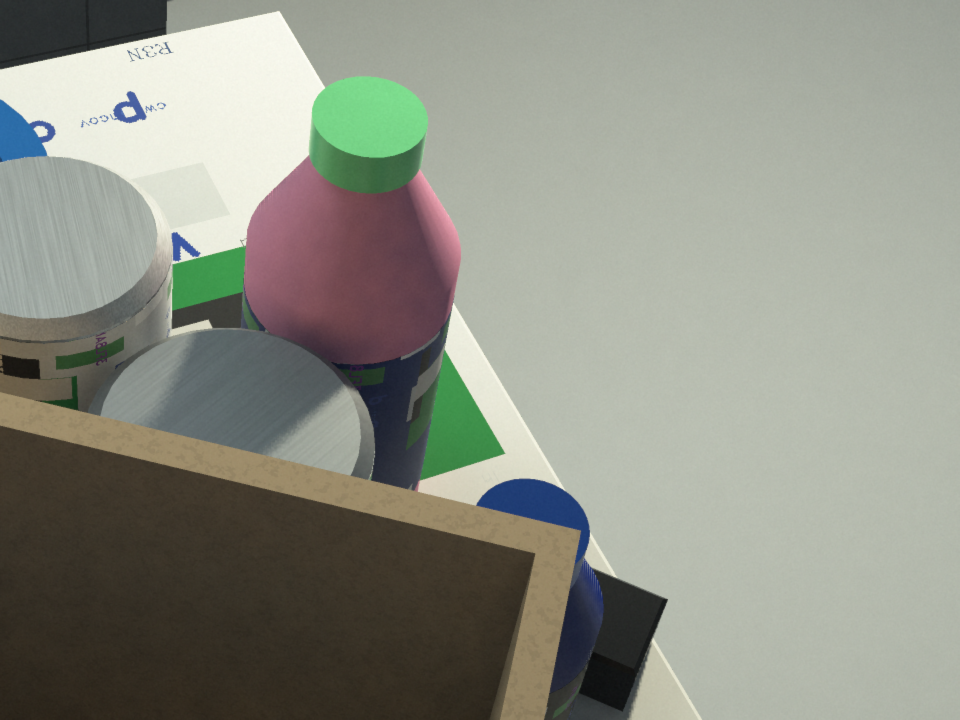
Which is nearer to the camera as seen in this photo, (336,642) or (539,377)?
(336,642)

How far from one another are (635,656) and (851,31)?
1453mm

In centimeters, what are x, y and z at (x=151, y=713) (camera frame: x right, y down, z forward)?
(-8.3, 9.0, 49.2)

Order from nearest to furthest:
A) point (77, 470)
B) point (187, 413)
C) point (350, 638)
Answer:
point (77, 470), point (350, 638), point (187, 413)

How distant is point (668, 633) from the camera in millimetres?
1447

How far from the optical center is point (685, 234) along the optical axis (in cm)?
171.4

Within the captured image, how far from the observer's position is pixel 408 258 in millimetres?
516

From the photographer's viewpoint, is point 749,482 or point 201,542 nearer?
point 201,542

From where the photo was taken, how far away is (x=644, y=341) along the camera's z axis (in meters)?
1.628

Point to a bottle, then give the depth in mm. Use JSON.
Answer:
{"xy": [362, 262], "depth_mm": 511}

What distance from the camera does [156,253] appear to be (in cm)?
51.1

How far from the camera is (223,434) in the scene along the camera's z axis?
491 millimetres

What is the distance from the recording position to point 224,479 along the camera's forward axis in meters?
0.410

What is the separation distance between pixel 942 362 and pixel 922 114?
312 mm

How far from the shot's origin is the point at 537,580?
40.4 cm

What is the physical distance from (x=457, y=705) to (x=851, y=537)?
1108 mm

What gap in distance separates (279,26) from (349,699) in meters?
0.360

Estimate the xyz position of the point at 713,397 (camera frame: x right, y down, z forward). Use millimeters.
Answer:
(192, 31, 1599)
